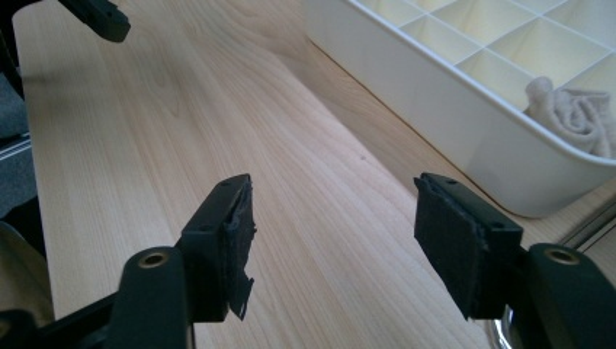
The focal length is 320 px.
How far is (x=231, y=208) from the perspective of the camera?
0.081 meters

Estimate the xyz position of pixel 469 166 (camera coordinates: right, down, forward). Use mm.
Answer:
(112, -5, 218)

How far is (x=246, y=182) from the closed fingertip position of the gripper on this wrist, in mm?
32

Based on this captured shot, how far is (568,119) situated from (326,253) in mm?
157

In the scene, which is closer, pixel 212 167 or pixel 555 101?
pixel 555 101

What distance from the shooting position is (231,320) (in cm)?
19.0

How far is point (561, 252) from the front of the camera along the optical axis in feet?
0.211

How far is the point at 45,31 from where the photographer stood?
0.387 meters

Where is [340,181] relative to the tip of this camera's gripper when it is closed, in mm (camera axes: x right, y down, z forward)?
(16, -1, 125)

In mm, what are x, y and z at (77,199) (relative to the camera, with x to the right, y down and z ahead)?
(-181, 20, 247)

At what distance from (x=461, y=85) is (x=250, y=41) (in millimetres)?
237

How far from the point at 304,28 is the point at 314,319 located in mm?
291

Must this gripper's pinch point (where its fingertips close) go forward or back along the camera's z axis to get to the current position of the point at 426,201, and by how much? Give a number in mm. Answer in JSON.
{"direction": "back", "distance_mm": 18}

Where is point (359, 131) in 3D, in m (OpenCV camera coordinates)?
(0.043, -0.035, 0.261)

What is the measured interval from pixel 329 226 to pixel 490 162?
111mm

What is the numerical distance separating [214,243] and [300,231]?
152 mm

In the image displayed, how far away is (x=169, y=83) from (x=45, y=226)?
16.2cm

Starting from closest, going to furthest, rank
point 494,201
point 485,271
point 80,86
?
1. point 485,271
2. point 494,201
3. point 80,86

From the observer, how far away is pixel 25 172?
1.130 m

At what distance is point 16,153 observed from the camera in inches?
46.57

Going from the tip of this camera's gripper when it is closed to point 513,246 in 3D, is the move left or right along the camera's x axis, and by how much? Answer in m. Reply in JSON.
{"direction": "right", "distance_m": 0.036}

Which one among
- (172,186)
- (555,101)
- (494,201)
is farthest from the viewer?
(172,186)

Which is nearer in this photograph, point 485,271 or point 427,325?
point 485,271

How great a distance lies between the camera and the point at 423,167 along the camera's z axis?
0.780 ft

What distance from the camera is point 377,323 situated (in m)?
0.183

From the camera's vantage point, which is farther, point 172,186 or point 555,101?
point 172,186

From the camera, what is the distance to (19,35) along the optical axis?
38.4 cm
